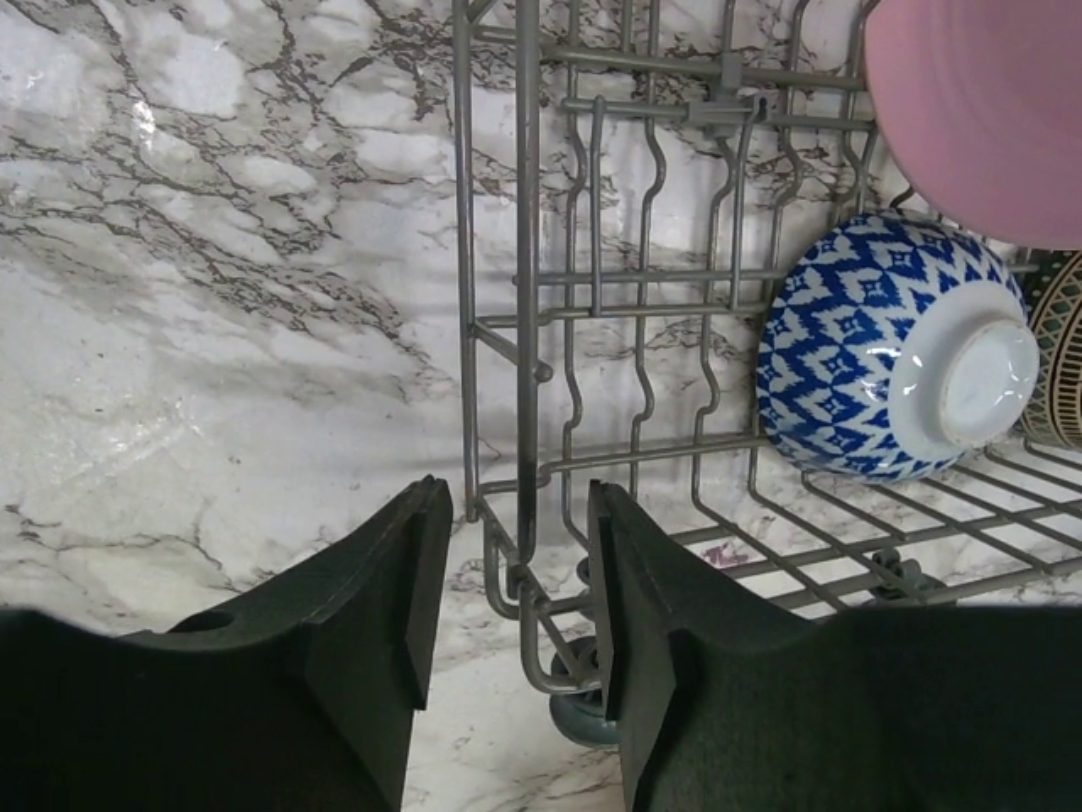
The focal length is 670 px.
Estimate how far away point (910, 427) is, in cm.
24.1
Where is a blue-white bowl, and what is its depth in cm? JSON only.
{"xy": [900, 347], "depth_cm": 23.2}
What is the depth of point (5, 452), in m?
0.20
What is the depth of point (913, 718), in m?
0.03
